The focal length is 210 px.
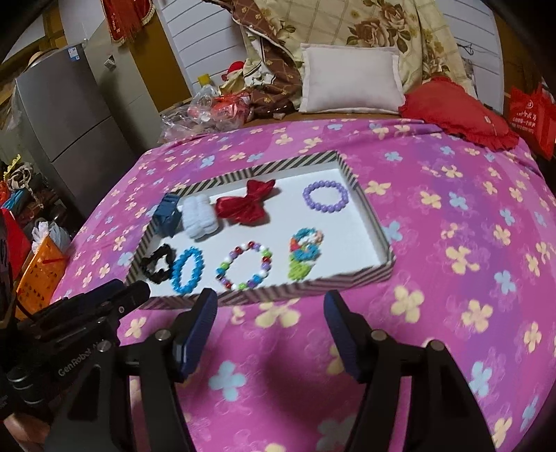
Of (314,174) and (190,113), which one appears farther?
(190,113)

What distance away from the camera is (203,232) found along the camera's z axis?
0.296 meters

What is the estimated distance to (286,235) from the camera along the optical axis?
27.1 cm

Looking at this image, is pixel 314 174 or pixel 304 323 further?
pixel 314 174

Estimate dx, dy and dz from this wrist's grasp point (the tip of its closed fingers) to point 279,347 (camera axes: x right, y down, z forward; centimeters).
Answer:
(1.0, 6.7, 5.1)

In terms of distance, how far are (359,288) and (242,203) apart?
19.5 centimetres

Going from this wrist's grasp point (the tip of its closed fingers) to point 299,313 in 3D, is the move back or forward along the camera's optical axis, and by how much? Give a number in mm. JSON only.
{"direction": "forward", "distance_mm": 70}

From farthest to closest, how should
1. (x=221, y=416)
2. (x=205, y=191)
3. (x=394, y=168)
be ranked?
1. (x=205, y=191)
2. (x=394, y=168)
3. (x=221, y=416)

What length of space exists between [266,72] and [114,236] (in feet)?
2.724

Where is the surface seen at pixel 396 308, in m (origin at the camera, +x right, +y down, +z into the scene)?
(0.124, 0.069, 0.170)

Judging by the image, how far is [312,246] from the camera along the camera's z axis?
23.5cm

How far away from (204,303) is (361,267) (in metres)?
0.173

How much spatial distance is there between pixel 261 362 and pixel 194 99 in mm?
1063

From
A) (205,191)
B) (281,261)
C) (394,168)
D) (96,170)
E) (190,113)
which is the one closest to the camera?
(281,261)

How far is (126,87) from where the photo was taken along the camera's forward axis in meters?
1.055

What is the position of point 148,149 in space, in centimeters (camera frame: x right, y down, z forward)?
(-103.0, -75.7, 150.4)

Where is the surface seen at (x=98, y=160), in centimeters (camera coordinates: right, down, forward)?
(-108.7, -49.7, 96.8)

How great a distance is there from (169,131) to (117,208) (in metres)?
0.415

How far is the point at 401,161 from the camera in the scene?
1.031 ft

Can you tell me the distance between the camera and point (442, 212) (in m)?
0.220

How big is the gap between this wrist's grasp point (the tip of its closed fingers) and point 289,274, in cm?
10.1

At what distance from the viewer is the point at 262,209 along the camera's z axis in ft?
0.942

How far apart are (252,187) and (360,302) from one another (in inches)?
9.25

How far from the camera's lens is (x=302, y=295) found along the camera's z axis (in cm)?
20.2

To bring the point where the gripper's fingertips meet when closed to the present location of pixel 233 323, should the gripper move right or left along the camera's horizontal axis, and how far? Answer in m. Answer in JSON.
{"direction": "left", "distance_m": 0.037}

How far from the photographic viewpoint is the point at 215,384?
16.8 centimetres

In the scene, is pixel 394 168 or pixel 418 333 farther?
pixel 394 168
